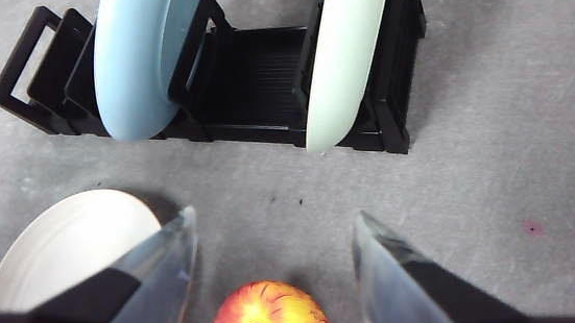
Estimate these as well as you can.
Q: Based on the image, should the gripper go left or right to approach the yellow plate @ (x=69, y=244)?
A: left
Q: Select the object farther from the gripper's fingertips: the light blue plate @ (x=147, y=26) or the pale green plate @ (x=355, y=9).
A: light blue plate
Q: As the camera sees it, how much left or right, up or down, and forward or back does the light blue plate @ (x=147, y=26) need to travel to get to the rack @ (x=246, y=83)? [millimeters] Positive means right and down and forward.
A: [+55, +22, +140]
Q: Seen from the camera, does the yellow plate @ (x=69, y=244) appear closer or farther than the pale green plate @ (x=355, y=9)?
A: farther
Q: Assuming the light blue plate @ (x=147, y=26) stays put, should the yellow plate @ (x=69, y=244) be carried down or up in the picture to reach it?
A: up
